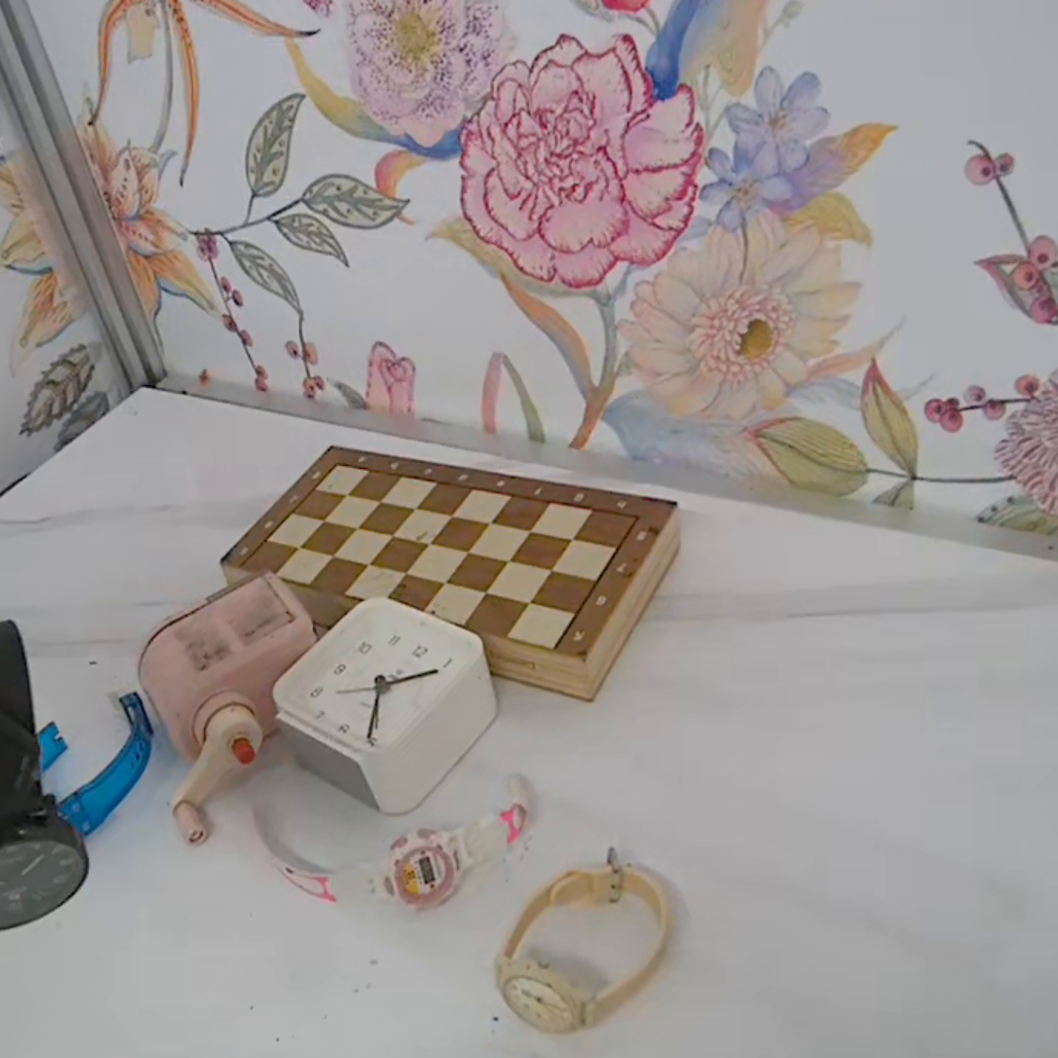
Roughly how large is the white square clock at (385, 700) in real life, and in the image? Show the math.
Real size ≈ 9.6 cm
Endpoints: (319, 775), (454, 624)
Apparent size = √((454 − 319)² + (775 − 624)²) = 203 px
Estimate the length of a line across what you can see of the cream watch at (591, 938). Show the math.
Real size ≈ 8.0 cm
Endpoints: (512, 1009), (659, 879)
Apparent size = √((659 − 512)² + (1009 − 879)²) = 196 px
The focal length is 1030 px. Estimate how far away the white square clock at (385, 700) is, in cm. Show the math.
Distance from the camera = focal length × real size / apparent size = 1030 × 9.6 / 203 = 48.7 cm
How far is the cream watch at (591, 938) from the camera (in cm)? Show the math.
Distance from the camera = focal length × real size / apparent size = 1030 × 8.0 / 196 = 42.0 cm
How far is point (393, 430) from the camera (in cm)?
78.9
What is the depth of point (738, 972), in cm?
39.3
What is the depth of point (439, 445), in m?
0.754
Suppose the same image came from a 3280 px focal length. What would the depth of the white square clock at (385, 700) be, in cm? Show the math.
Distance from the camera = focal length × real size / apparent size = 3280 × 9.6 / 203 = 155.1 cm
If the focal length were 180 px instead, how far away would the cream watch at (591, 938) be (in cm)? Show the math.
Distance from the camera = focal length × real size / apparent size = 180 × 8.0 / 196 = 7.3 cm
